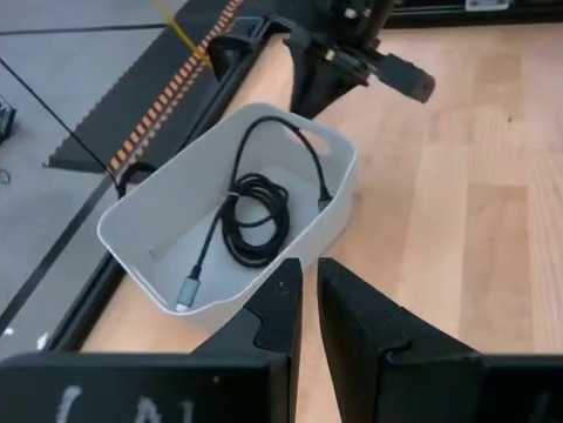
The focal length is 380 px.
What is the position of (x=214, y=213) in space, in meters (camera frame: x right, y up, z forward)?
(-0.071, -0.002, 0.396)

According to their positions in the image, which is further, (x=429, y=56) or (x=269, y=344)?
(x=429, y=56)

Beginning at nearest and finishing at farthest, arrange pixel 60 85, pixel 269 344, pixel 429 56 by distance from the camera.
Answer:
pixel 269 344 < pixel 429 56 < pixel 60 85

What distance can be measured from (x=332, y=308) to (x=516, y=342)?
0.247 metres

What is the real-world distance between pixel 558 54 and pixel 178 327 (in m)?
0.511

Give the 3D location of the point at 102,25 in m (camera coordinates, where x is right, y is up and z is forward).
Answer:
(-1.493, 1.549, 3.127)

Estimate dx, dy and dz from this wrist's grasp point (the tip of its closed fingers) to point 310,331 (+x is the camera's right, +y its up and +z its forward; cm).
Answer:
(1.5, -7.6, 19.2)

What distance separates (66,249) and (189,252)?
1.529 m

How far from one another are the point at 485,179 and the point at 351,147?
14.0cm

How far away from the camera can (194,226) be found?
0.391m

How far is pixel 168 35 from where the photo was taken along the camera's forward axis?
8.833 ft

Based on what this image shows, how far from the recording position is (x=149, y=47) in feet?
8.690

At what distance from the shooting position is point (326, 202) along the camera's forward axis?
0.342 meters

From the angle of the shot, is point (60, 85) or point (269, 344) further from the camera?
point (60, 85)

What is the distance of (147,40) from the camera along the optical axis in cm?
274.9

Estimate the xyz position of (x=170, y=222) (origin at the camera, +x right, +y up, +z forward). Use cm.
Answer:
(-11.0, -1.1, 37.4)

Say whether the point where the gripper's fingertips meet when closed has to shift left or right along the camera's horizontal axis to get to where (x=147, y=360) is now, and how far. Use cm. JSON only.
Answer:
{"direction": "left", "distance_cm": 2.1}

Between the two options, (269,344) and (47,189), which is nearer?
(269,344)

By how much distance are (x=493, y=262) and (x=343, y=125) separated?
0.221 m

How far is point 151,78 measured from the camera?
93.10 inches

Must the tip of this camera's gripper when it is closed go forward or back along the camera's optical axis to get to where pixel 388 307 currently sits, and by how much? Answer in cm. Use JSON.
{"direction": "back", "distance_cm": 3.5}

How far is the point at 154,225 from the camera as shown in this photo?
361 mm

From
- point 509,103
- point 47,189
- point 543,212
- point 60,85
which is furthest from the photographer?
point 60,85

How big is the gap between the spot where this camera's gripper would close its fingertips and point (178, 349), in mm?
244

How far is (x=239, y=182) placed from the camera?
1.272 feet

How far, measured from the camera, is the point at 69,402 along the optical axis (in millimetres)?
35

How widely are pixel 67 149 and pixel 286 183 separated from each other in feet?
6.982
